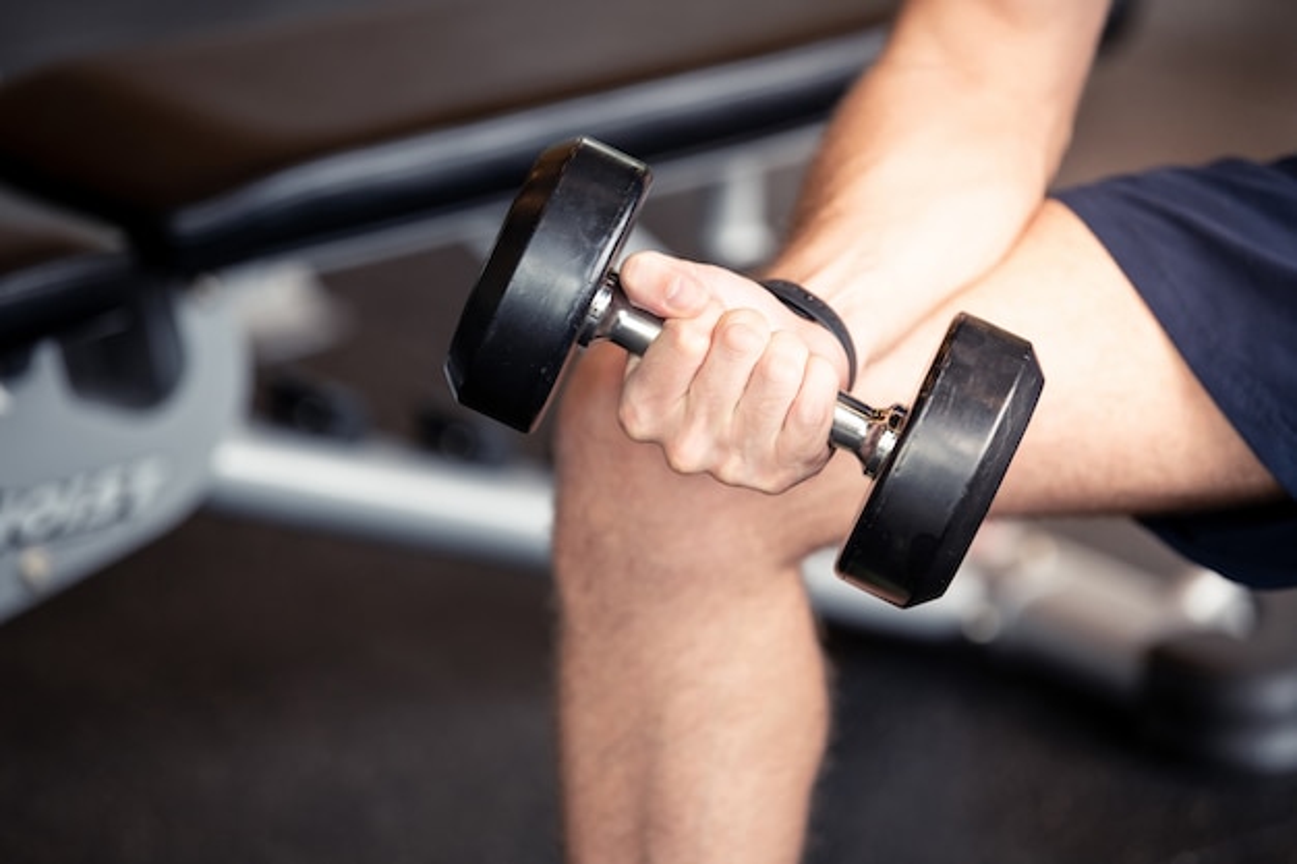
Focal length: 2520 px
Is the surface at (775, 668) nearer the camera than the dumbbell, or is it the reverse?

dumbbell

Looking from the camera, how much further away is the surface at (976, 208) than the black dumbbell weight plate at (943, 465) in centimetres?

20.8

Estimate depth: the chrome dumbbell handle. Report lengths in centimetres.

105.0

depth check: the surface at (150, 303) vs the surface at (1088, 458), which is farther

surface at (150, 303)

If I drew a straight line from the chrome dumbbell handle at (649, 328) to the black dumbbell weight plate at (943, 465), how long would it be in centimetres?

13.9

Estimate the true distance between the dumbbell at (591, 305) and the surface at (150, 303). Report lengths in centimetres.

50.1

